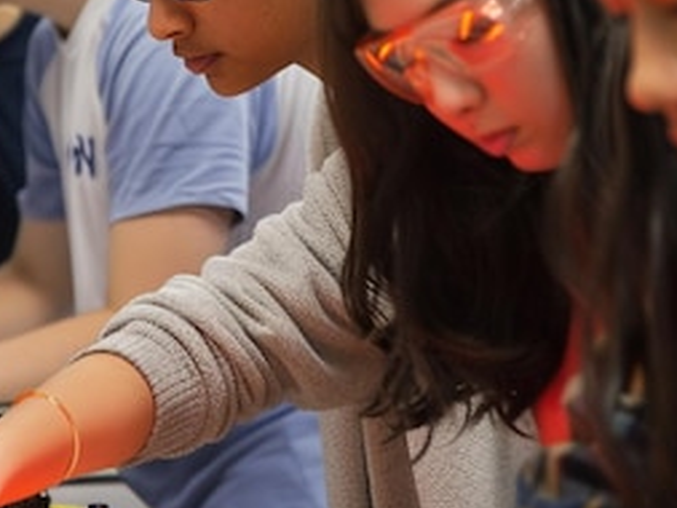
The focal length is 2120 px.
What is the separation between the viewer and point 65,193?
111 inches

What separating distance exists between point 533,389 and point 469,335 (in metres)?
0.06

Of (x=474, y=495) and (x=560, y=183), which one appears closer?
(x=560, y=183)

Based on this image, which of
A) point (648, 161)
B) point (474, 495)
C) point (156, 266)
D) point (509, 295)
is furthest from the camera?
point (156, 266)

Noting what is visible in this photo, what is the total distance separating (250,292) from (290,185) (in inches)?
30.0

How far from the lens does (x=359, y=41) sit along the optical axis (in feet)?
4.68

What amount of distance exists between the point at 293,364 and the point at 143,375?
0.13 metres

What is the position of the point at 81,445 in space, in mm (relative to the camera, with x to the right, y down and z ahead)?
(-197, 147, 1639)

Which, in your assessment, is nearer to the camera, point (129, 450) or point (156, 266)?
point (129, 450)

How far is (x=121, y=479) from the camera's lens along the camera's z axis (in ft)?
8.44

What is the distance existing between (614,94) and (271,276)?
574 mm

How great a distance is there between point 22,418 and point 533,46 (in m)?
0.51

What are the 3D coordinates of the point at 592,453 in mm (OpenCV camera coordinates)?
(146, 114, 1218)

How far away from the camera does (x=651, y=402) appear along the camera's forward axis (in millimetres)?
1168

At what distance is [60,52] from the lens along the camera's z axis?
2.74 m

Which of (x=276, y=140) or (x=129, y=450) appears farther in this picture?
(x=276, y=140)

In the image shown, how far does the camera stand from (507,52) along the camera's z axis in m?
1.36

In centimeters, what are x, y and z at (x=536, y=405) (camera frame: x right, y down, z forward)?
(14, 11, 151)

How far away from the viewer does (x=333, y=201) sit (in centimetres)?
179

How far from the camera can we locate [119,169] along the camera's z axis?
2500 mm

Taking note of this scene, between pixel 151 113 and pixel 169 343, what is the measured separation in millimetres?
816

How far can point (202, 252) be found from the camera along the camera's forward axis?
238 cm

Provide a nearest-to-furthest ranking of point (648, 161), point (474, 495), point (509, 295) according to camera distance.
point (648, 161), point (509, 295), point (474, 495)
